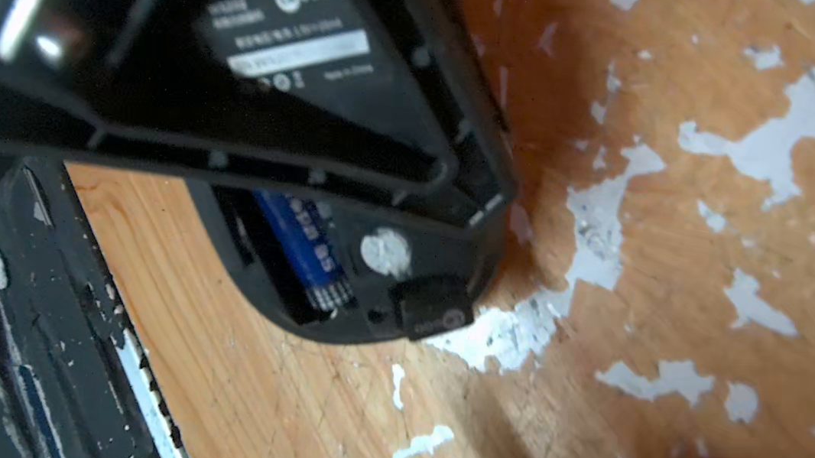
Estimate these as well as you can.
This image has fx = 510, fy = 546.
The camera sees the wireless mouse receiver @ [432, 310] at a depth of 4.1 in.
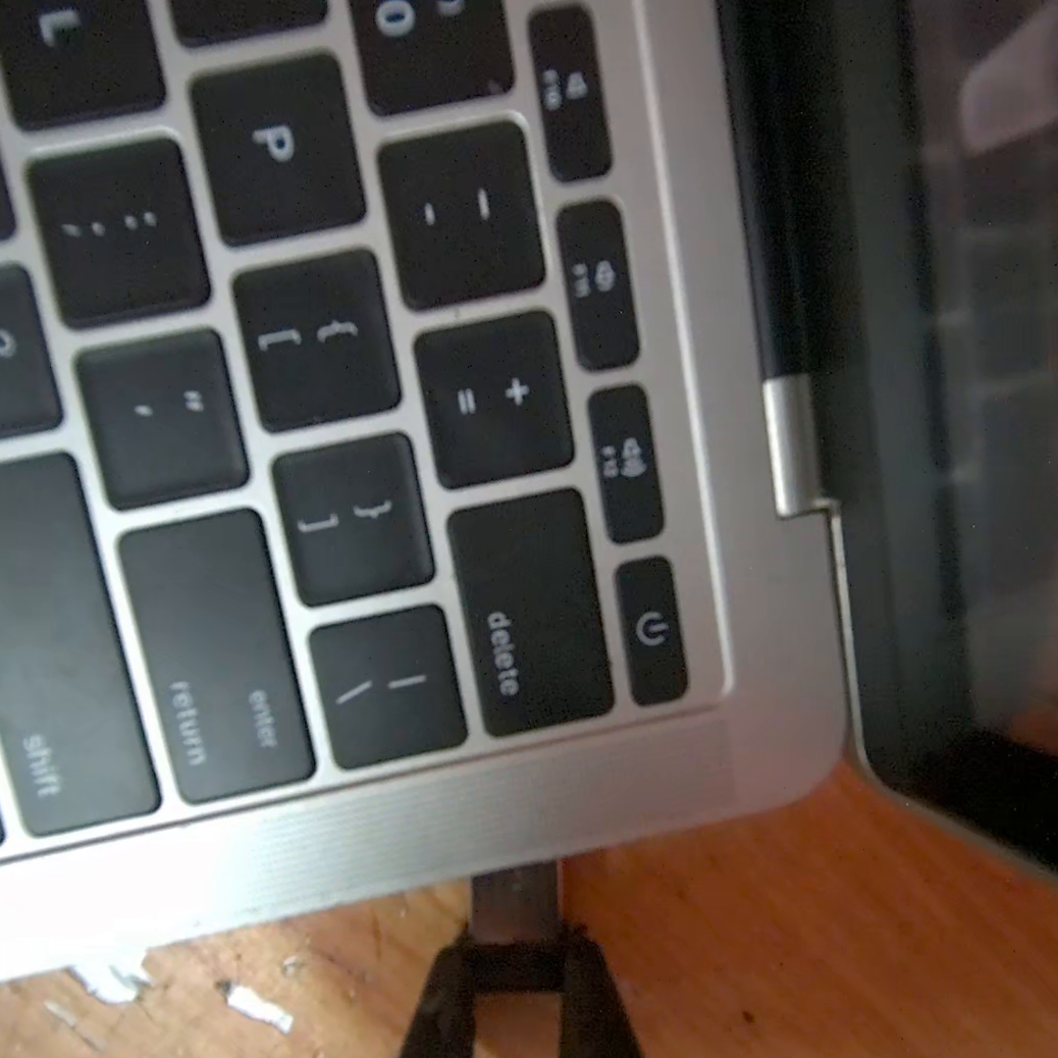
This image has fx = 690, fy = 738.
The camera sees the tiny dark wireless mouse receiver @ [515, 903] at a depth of 3.6 in.
